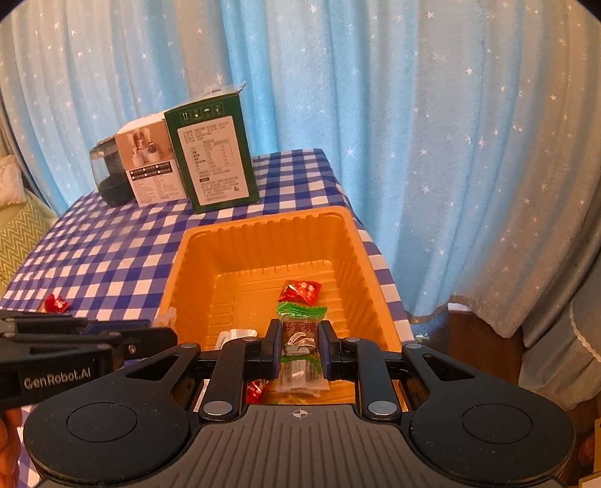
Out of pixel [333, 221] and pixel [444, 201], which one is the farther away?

pixel [444, 201]

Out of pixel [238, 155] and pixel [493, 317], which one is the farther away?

pixel [493, 317]

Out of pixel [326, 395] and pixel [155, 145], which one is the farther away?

pixel [155, 145]

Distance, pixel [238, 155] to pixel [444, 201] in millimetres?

582

